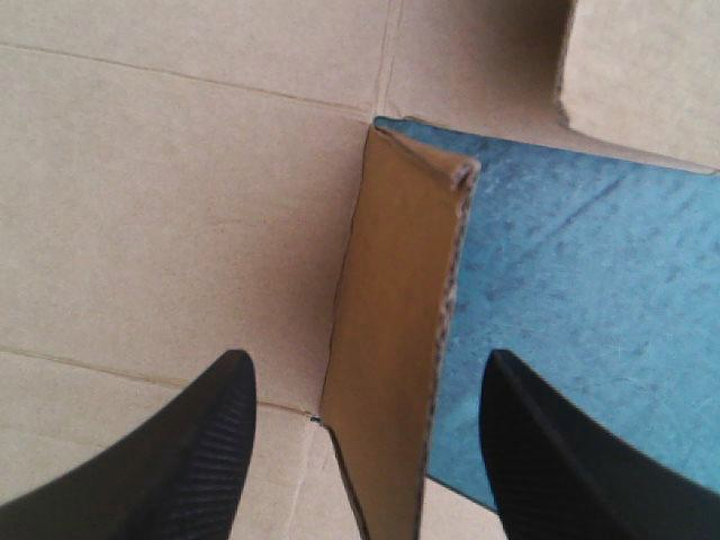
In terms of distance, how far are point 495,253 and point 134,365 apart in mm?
125

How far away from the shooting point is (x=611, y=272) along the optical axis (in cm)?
17.5

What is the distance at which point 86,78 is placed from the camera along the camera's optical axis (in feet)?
0.567

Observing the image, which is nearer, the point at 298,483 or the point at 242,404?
the point at 242,404

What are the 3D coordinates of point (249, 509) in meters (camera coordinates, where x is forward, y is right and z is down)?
(0.194, -0.038, 0.092)

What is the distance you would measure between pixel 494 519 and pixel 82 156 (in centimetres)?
18.0

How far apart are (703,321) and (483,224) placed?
0.246 ft

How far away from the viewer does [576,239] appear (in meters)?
0.174

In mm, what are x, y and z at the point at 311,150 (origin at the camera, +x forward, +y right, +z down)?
(173, -15, -29)

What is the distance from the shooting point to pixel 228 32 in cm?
16.9

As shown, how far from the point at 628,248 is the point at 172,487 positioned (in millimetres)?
150

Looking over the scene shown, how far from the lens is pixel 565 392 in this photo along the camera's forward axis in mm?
182

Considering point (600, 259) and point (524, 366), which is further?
point (600, 259)

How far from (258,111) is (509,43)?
0.256 ft

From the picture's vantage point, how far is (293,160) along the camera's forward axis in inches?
6.84

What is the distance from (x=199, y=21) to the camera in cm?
16.9

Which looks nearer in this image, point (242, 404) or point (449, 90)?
point (242, 404)

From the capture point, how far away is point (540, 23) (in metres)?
0.164

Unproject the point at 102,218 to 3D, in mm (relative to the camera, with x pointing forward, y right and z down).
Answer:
(180, -82, -8)

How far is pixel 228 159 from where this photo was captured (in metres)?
0.175

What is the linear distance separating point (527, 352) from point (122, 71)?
155mm
